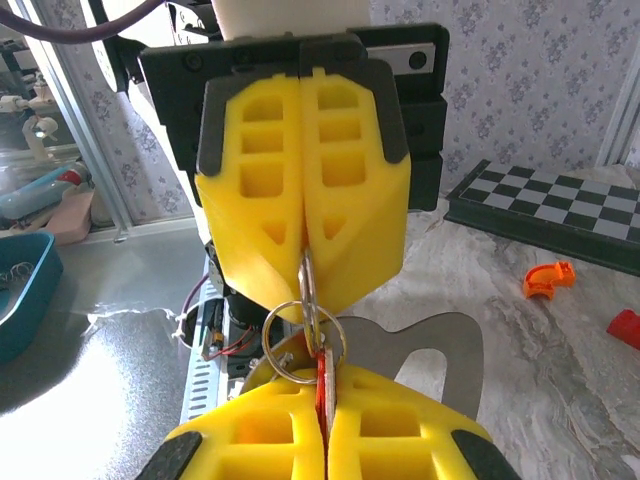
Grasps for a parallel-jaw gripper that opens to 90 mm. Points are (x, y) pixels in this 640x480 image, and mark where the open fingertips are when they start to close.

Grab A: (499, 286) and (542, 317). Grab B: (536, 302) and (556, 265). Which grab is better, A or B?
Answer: B

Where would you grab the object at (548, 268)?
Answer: [[524, 269], [562, 292]]

